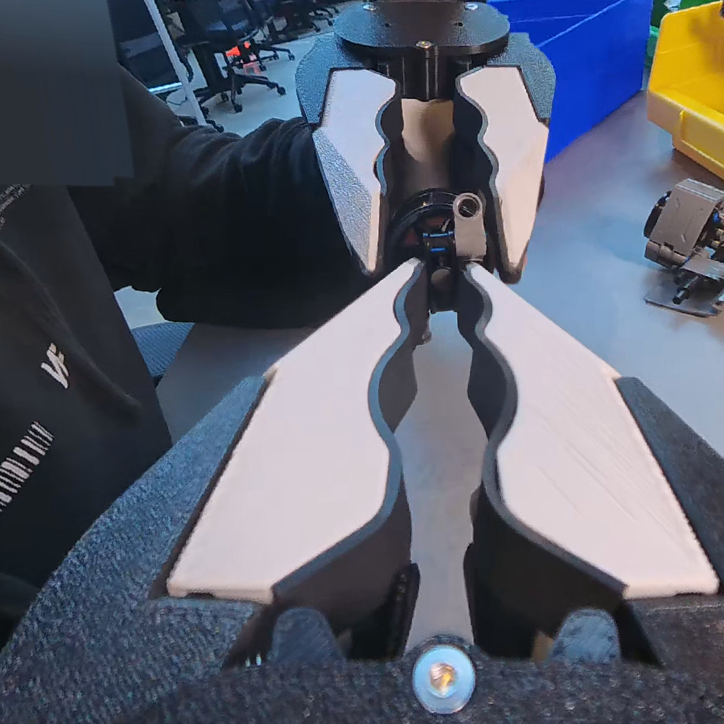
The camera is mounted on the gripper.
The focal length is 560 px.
what depth is the spot at (x=309, y=420) at
Around 8.9 cm.
I want to know how far the spot at (x=132, y=414) is from the camera.
Around 29.3 cm.
Compute the depth of the spot at (x=210, y=701) in camera coordinates.
Around 5.5 cm.
Does the spot at (x=592, y=245) or the spot at (x=531, y=570) sit farther from the camera?
The spot at (x=592, y=245).
Which of the spot at (x=598, y=601) and the spot at (x=721, y=311) is at the greater distance from the camera?
The spot at (x=721, y=311).
